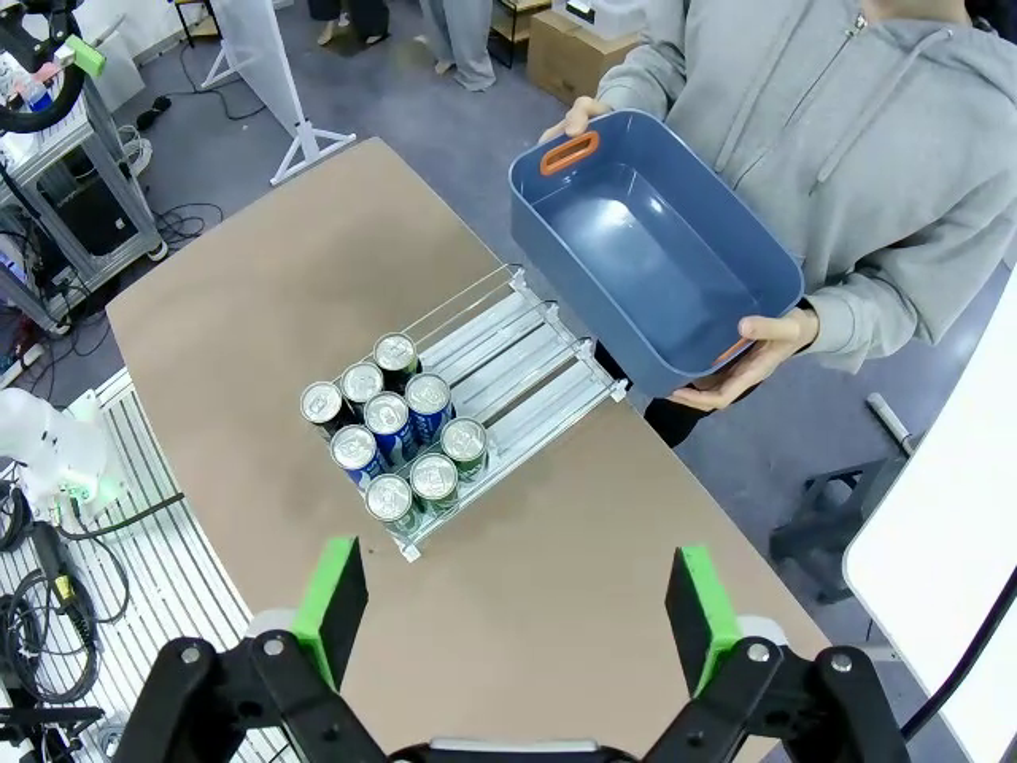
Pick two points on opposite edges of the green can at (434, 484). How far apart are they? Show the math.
Actual size ~ 5.0 cm
Edge pixels: (410, 484), (456, 484)
Size in the image = 456 - 410 = 46 px
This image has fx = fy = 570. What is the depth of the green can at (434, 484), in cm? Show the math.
Distance from the camera = focal length * actual size / size in the image = 570 * 5.0 / 46 = 62.0 cm
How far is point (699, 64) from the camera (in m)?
0.54
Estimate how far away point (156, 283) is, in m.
0.85
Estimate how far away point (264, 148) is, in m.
2.09
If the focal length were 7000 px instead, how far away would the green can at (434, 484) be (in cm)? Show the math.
Distance from the camera = focal length * actual size / size in the image = 7000 * 5.0 / 46 = 760.9 cm
